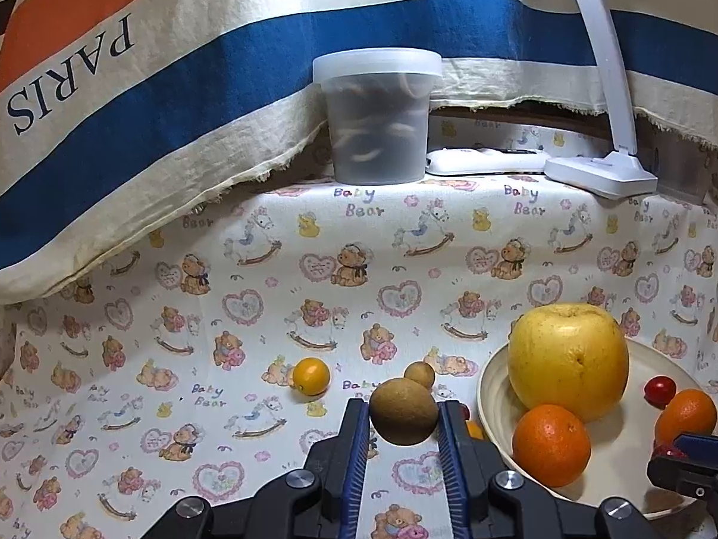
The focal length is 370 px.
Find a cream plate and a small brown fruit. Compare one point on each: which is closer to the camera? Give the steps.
Cream plate: at (624, 438), depth ≈ 21.5 cm
Small brown fruit: at (402, 408), depth ≈ 11.7 cm
Compare the depths: 11.7 < 21.5
Answer: small brown fruit
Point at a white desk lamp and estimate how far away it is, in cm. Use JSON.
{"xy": [617, 174], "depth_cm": 26.7}
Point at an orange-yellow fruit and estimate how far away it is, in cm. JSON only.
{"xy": [551, 440], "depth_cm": 17.7}
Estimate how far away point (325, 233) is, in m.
0.26
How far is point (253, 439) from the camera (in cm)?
23.3
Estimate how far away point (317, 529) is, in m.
0.07
